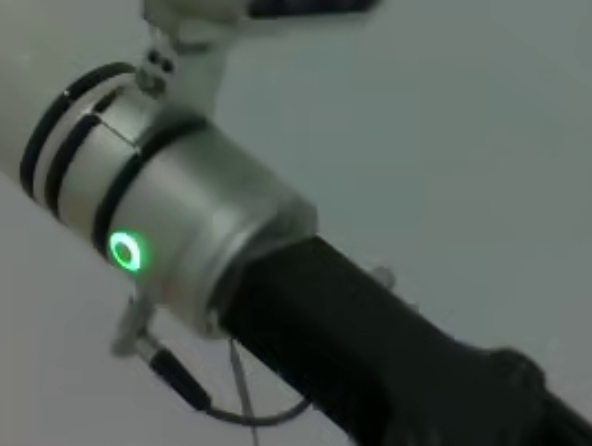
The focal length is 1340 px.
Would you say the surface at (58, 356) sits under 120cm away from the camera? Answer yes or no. yes
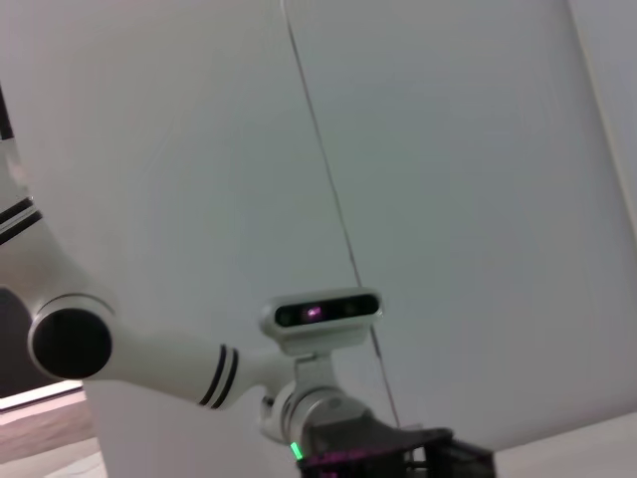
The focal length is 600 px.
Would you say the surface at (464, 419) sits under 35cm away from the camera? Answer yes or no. no
